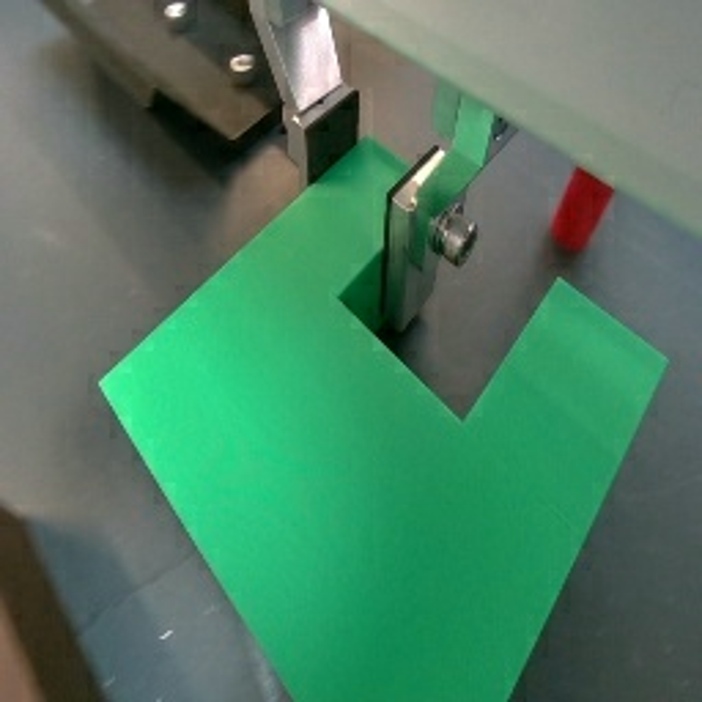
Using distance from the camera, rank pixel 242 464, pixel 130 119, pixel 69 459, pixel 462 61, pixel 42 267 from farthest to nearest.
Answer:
pixel 130 119 → pixel 42 267 → pixel 69 459 → pixel 242 464 → pixel 462 61

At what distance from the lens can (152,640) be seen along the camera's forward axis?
0.361ft

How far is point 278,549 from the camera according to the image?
0.293 feet

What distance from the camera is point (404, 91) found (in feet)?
0.673

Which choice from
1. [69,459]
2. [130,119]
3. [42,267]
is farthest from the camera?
[130,119]

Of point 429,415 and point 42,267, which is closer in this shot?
point 429,415

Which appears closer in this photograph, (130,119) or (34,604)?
(34,604)

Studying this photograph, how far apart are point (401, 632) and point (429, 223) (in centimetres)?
7.4

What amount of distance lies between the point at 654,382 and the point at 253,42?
0.198 meters

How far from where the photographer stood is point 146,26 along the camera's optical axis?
0.213 m

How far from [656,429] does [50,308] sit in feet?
0.682

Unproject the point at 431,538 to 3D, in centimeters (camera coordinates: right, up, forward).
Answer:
(1.9, -3.0, 8.9)

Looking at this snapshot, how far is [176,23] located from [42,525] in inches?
7.10

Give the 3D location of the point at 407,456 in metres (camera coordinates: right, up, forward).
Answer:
(0.014, -0.018, 0.097)

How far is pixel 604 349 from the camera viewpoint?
0.353 feet

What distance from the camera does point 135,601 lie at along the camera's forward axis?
11.4 centimetres

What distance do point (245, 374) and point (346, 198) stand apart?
0.176ft

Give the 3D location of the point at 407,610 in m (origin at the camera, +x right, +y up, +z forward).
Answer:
(0.013, -0.038, 0.084)

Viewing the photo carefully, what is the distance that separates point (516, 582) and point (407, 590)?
0.073ft

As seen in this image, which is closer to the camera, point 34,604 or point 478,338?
point 34,604

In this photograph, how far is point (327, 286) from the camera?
0.388 feet

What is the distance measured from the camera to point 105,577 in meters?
0.116

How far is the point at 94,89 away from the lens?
0.204 m
